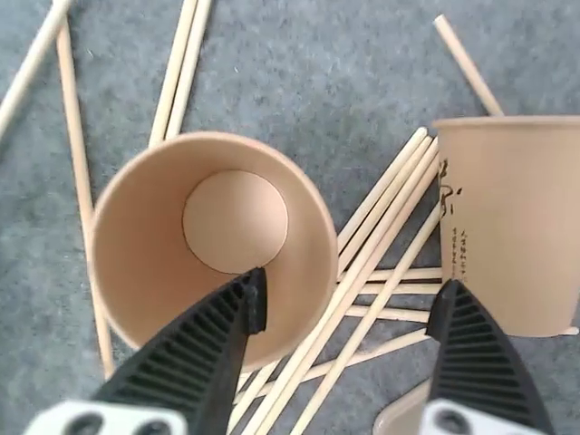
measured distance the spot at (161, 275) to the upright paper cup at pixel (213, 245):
5 cm.
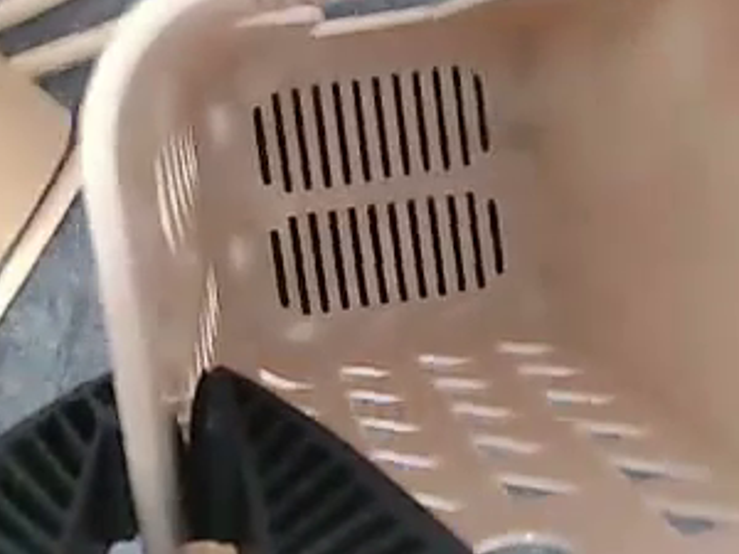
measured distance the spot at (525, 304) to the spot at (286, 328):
5 cm.
